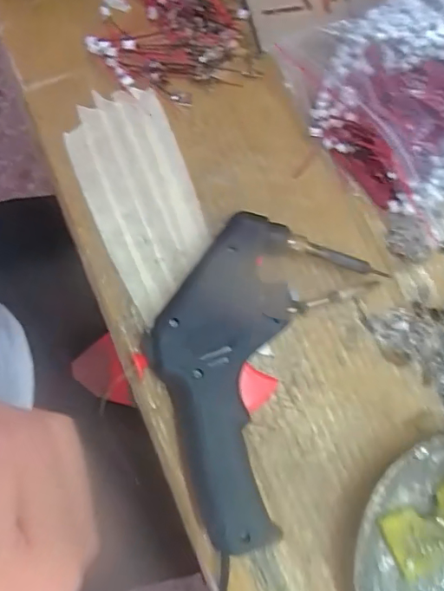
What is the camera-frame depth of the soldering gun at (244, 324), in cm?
30.8
